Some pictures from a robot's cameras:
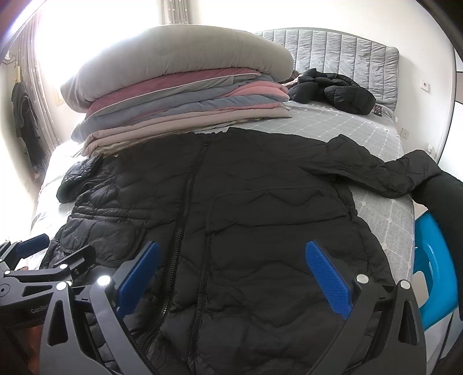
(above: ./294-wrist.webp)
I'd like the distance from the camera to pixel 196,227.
It's roughly 26.2 centimeters from the lens.
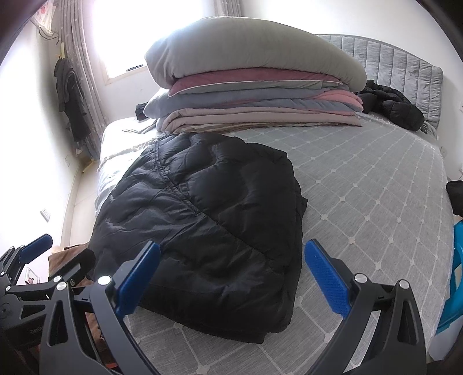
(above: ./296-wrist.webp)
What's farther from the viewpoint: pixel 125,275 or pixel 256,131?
The more distant is pixel 256,131.
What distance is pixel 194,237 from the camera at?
Roughly 18.6 centimeters from the viewpoint.
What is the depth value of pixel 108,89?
I'd estimate 142.3 centimeters.
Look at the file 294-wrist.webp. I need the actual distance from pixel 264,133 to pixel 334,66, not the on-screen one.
My estimate is 126.6 centimeters.
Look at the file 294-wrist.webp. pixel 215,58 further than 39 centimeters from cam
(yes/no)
Yes.
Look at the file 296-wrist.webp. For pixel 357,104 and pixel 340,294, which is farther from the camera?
It's pixel 357,104.
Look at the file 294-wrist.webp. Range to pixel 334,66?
About 102.4 centimeters.
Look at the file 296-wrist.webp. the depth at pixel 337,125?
Roughly 57.8 centimeters from the viewpoint.
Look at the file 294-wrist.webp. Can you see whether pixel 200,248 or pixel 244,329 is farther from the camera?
Pixel 200,248, by depth.
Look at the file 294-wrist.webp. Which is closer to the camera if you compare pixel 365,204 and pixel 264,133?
Going with pixel 365,204.
